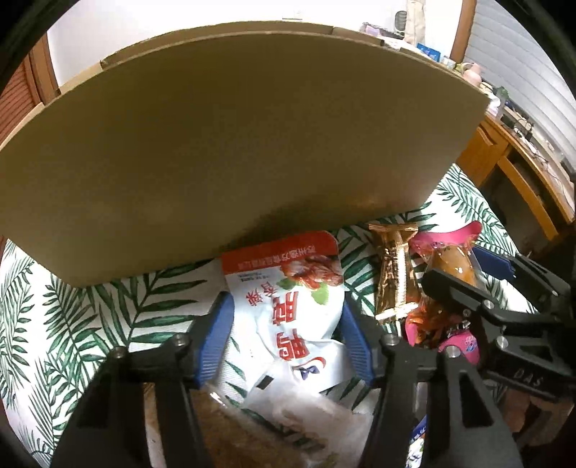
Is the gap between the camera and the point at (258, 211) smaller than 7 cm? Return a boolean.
false
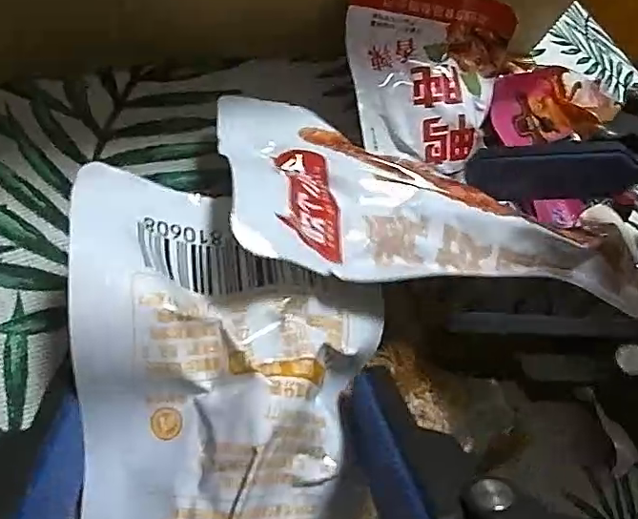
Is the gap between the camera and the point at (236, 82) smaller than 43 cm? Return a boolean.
true
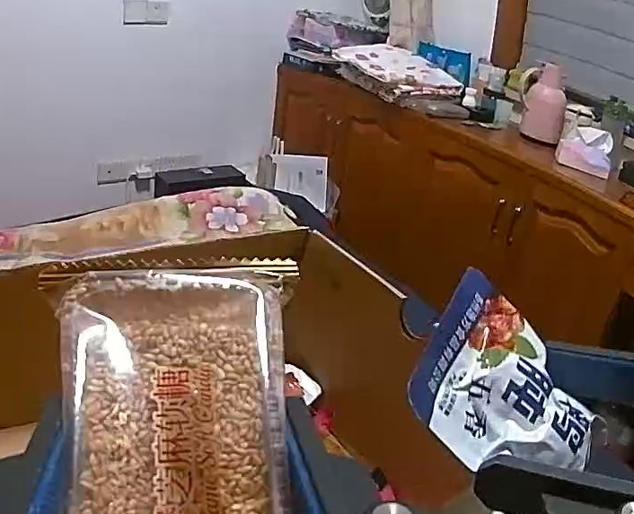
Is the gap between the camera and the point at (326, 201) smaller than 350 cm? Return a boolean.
true
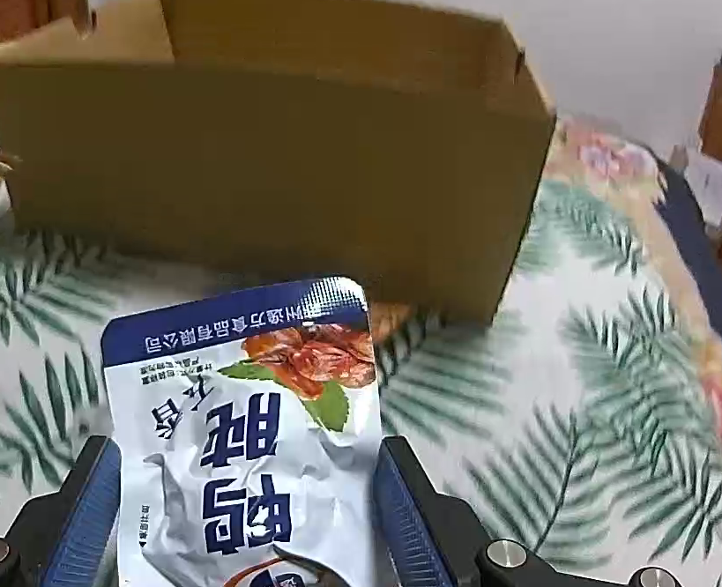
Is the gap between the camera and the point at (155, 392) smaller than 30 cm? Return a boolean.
true
